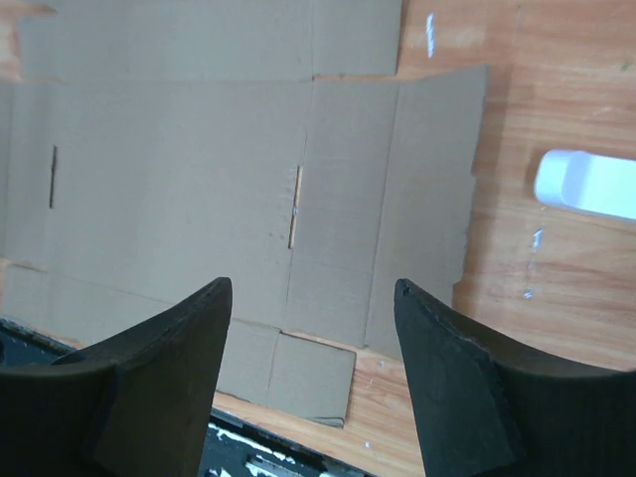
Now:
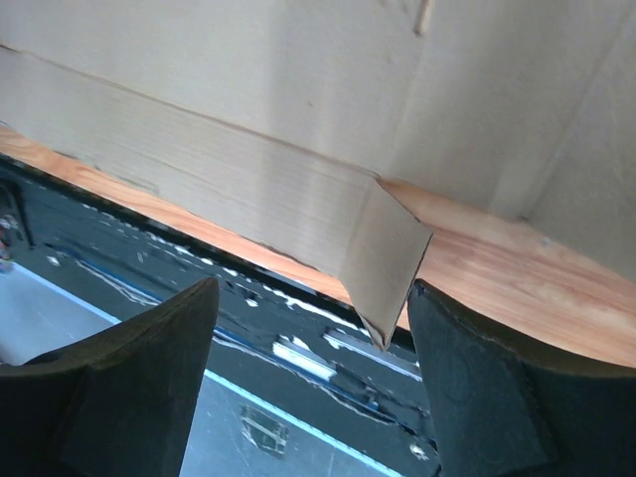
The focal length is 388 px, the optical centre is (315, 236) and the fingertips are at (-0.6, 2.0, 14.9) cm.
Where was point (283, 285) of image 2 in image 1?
[216, 418]
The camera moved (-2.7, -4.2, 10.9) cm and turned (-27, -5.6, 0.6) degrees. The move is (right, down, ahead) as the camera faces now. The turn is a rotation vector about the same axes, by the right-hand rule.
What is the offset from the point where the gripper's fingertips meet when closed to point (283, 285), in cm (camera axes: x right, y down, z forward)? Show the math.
Match in image 1: (216, 418)
Lens distortion: small
Without the rotation = (216, 418) rotated by (27, 5.6, -0.6) degrees = (264, 223)
Disparity in y = 223 - 285 = -62 px
Pixels from centre = 223 - 236 = -13 px
Depth = (focal length * move down - pixels from centre * move ahead) / disparity = (388 * (-4.2) - (-13) * 10.9) / (-62) = (-1629.6 - (-141.7)) / (-62) = -1487.9 / (-62) = 24.0 cm
Right of the camera = (x - centre x) * depth / focal length = (283 - 315) * 24.0 / 388 = -2.0 cm
Down from the camera = (y - centre y) * depth / focal length = (285 - 236) * 24.0 / 388 = 3.0 cm
From the fingertips = (right, down, depth) - fingertips = (-2.0, 3.0, 24.0) - (-0.6, 2.0, 14.9) = (-1.4, 1.0, 9.1) cm
Between the fingers? no
